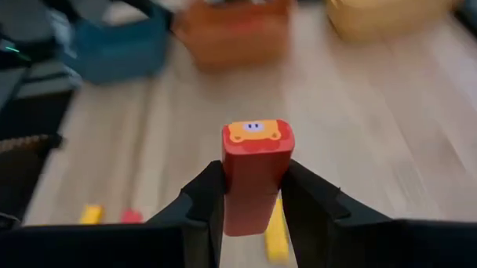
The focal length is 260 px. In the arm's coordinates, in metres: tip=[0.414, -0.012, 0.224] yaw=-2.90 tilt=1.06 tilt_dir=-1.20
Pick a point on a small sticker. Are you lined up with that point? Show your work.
Small sticker: pixel (255, 132)
Where the gripper would land, going straight down: (251, 171)
Offset right in the picture ≈ 0.005 m
Offset up in the picture ≈ 0.001 m
Picture right, in the arm's axes = (cos(yaw), sin(yaw)) = (cos(-2.90), sin(-2.90)) = (-0.971, -0.239)
Picture up, in the arm's axes = (-sin(yaw), cos(yaw)) = (0.239, -0.971)
Move = offset right × picture right + offset up × picture up = 0.005 × (-0.971, -0.239) + 0.001 × (0.239, -0.971) = (-0.005, -0.002) m
New position = tip + move = (0.414, -0.012) + (-0.005, -0.002) = (0.409, -0.014) m
Length of the move = √((-0.005)² + (-0.002)²) = 0.005 m
Lined up (within 0.02 m)? 0.005 < 0.02, so yes
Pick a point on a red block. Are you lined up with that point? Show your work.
Red block: pixel (258, 174)
Where the gripper would land, going straight down: (251, 171)
Offset right in the picture ≈ 0.004 m
Offset up in the picture ≈ -0.009 m
Picture right, in the arm's axes = (cos(yaw), sin(yaw)) = (cos(-2.90), sin(-2.90)) = (-0.971, -0.239)
Picture up, in the arm's axes = (-sin(yaw), cos(yaw)) = (0.239, -0.971)
Move = offset right × picture right + offset up × picture up = 0.004 × (-0.971, -0.239) + (-0.009) × (0.239, -0.971) = (-0.006, 0.008) m
New position = tip + move = (0.414, -0.012) + (-0.006, 0.008) = (0.408, -0.004) m
Length of the move = √((-0.006)² + 0.008²) = 0.010 m
Lined up (within 0.02 m)? 0.010 < 0.02, so yes
